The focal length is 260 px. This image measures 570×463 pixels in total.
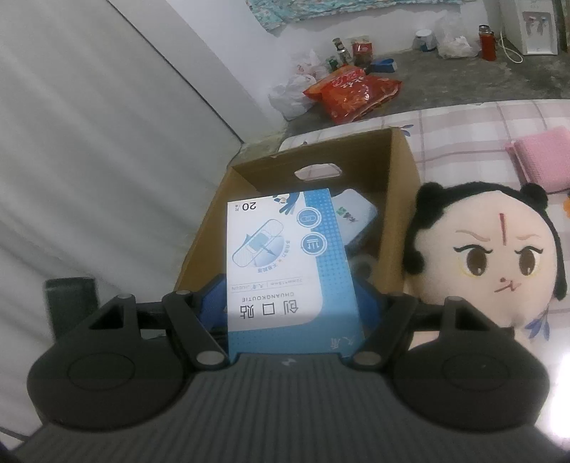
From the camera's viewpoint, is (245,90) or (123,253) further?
(245,90)

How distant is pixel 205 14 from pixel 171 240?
1.131 meters

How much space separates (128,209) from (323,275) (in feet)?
3.672

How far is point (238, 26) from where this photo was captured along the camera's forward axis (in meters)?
1.189

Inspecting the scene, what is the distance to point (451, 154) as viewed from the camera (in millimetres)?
347

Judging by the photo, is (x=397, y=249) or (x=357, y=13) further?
(x=357, y=13)

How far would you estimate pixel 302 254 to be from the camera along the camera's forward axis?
0.401 ft

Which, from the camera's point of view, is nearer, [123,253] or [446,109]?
[446,109]

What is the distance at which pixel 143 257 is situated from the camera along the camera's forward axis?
1051 mm

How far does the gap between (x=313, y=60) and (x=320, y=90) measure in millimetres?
313

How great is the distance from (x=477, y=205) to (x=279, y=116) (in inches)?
54.31

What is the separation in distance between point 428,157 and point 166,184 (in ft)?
3.607

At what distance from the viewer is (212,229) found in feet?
1.314

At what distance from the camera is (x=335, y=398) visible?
0.150 ft

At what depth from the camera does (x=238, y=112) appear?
138.3 cm

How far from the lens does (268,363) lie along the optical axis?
0.057 meters

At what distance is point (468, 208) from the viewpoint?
0.197 meters

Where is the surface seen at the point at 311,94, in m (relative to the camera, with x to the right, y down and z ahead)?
(0.127, -0.621, 1.250)

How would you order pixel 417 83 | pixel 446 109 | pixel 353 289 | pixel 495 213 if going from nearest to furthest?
pixel 353 289
pixel 495 213
pixel 446 109
pixel 417 83

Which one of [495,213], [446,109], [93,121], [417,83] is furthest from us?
[417,83]

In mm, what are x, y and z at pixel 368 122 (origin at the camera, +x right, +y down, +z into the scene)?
(165, -192, 497)

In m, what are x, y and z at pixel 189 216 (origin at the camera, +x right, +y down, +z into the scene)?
(-0.465, -0.013, 1.248)

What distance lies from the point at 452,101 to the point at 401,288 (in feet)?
3.458
